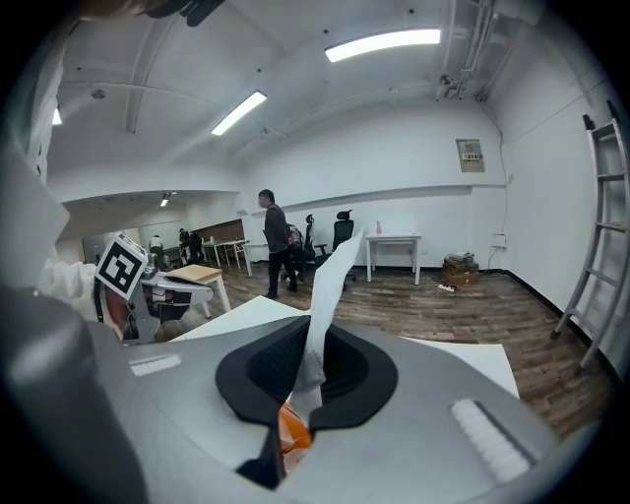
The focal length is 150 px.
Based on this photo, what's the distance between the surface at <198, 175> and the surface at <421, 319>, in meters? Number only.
4.182
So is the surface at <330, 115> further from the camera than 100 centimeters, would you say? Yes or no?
Yes
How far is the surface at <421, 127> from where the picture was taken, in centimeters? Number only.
147.5
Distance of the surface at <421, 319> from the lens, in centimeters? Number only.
112.7
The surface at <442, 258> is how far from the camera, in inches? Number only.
71.4
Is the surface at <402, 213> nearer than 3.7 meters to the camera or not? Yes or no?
Yes
